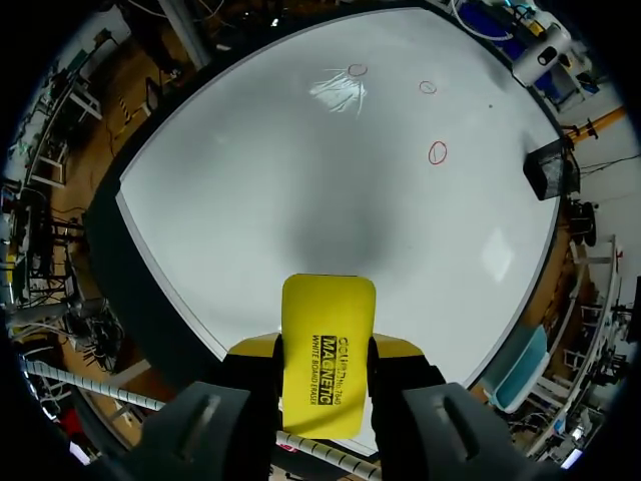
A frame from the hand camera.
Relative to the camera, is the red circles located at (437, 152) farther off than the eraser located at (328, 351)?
yes

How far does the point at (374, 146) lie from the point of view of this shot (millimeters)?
213 millimeters

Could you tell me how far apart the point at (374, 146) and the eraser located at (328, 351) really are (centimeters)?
20.8 centimeters

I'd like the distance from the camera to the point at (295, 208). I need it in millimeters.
206 millimeters

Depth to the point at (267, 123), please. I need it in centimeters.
21.0 centimeters

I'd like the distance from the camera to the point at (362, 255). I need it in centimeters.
20.5 centimeters

